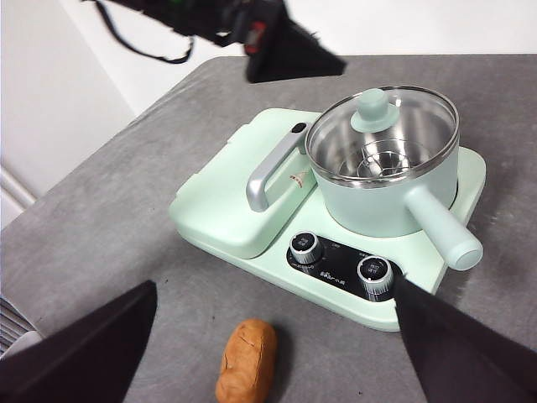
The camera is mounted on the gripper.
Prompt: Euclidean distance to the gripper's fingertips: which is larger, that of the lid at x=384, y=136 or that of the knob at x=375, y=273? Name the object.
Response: lid

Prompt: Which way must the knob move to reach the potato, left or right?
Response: left

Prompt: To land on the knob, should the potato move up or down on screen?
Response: up

